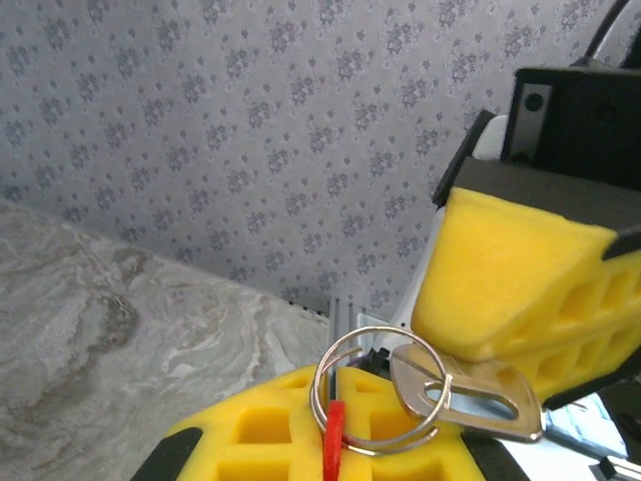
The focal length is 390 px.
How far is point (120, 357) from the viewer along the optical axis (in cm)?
50.4

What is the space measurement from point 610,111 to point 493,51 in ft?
1.983

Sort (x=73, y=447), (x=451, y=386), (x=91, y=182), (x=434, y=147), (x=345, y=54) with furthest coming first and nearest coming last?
1. (x=91, y=182)
2. (x=434, y=147)
3. (x=345, y=54)
4. (x=73, y=447)
5. (x=451, y=386)

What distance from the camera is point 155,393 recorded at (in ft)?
1.572

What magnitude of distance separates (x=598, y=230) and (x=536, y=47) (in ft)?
2.241

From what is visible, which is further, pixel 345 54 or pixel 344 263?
pixel 344 263

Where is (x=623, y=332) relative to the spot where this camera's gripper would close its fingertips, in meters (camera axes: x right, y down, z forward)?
(0.073, -0.012, 0.004)

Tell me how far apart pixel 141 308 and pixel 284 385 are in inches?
22.90

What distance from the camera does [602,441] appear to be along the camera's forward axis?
2.284 feet

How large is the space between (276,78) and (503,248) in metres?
0.646

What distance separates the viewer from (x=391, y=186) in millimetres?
724

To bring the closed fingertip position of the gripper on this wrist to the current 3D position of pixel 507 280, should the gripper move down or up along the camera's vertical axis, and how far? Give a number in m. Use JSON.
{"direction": "up", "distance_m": 0.027}

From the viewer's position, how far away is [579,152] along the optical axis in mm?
123

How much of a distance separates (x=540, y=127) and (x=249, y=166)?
0.632 m

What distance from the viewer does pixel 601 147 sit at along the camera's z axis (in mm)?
117

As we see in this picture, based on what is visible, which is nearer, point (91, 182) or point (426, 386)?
point (426, 386)

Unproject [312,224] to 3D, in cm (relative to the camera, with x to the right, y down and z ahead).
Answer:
(-2.4, -3.1, 76.2)

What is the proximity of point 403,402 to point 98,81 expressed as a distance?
0.782 metres

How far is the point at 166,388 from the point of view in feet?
1.610

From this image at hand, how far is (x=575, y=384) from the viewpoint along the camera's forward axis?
97mm

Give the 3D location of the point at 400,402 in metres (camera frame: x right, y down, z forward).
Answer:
(0.013, 0.029, 0.070)

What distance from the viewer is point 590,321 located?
8.5 cm

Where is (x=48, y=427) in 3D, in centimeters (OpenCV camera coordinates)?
(-28.5, 19.2, 40.0)

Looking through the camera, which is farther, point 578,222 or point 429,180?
point 429,180

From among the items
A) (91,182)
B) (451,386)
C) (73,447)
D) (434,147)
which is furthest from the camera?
(91,182)

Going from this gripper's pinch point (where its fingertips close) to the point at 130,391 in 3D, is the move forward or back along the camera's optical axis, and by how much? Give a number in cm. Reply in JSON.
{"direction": "forward", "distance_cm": 37.6}

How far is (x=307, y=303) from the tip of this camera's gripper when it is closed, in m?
0.750
